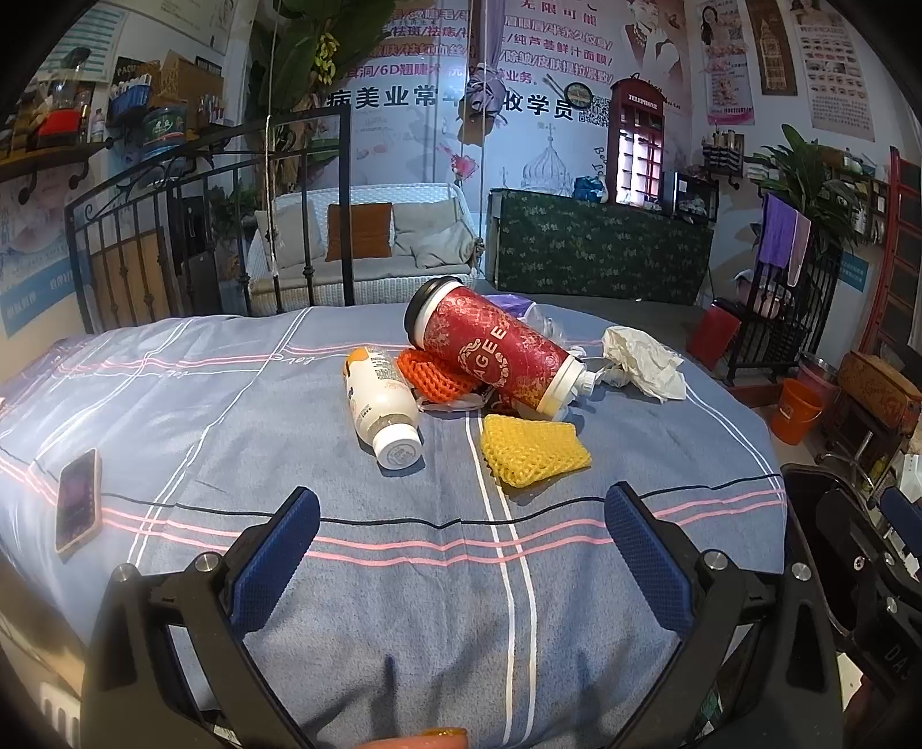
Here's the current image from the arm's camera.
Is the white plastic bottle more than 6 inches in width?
No.
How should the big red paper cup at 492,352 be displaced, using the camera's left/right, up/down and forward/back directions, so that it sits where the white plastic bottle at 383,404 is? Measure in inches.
left by 3.9; down by 1.9; back by 1.4
